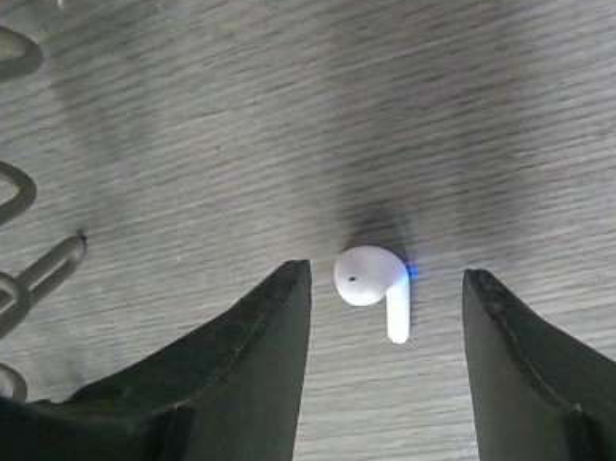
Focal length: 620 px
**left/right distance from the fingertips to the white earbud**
0.4 cm left

